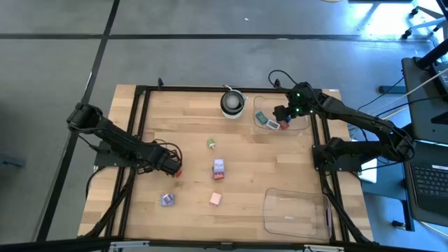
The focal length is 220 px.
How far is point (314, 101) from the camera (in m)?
0.805
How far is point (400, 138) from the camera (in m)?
0.690
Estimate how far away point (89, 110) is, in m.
0.702
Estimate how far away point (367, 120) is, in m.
0.706
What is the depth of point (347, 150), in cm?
86.0
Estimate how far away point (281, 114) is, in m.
0.890
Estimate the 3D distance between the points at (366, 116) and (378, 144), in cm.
11.7
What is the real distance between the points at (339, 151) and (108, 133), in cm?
85.0
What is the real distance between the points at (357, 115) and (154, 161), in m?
0.698
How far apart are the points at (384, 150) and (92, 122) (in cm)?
93.6
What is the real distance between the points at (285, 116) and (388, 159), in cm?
36.8
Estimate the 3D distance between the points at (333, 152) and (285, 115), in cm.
25.0
